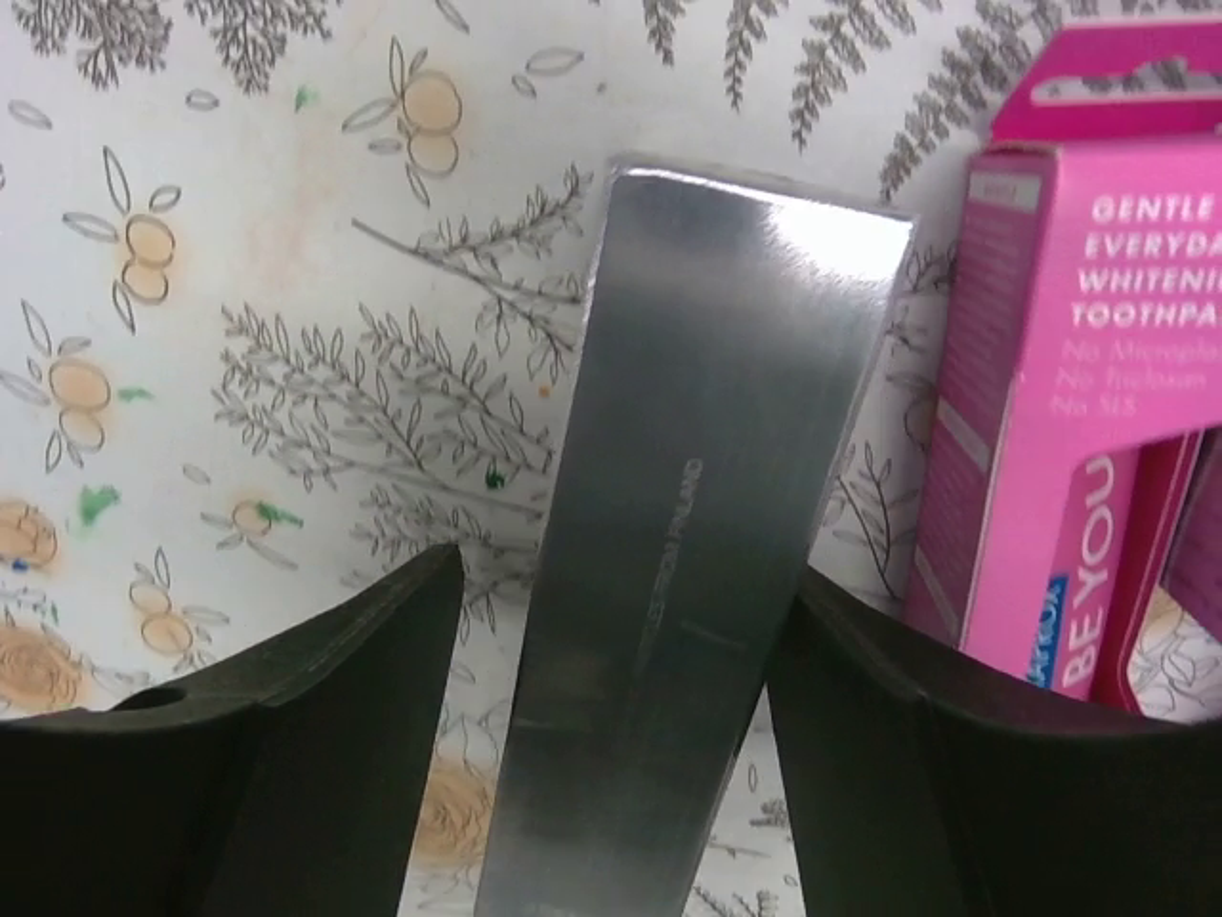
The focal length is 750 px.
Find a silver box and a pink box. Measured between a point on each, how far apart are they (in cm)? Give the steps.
Silver box: at (707, 480), depth ~ 10.4 cm
Pink box: at (1070, 440), depth ~ 10.6 cm
Gap across the image ~ 5.2 cm
Depth gap = 10.6 - 10.4 = 0.2 cm
Distance = sqrt(gap across the image**2 + depth gap**2) = sqrt(5.2**2 + 0.2**2) = 5.2 cm
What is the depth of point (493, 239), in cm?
13.4
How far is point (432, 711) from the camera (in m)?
0.13
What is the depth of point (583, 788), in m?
0.13
